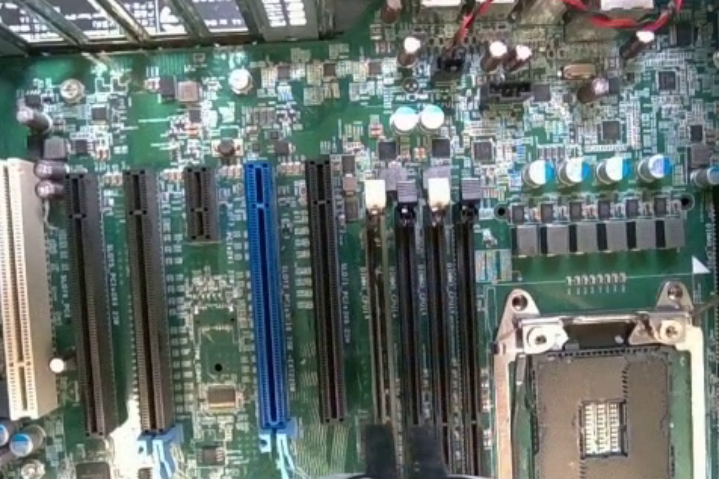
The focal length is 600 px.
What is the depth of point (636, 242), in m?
0.20
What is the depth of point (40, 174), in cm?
19.7
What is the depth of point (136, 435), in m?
0.21
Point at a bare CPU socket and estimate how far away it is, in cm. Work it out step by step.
Pixel: (601, 422)
Edge pixels: (536, 426), (668, 426)
Span in the image = 668 - 536 = 132 px
True span: about 4.8 cm
Distance = focal length * true span / span in the image = 600 * 4.8 / 132 = 21.8 cm
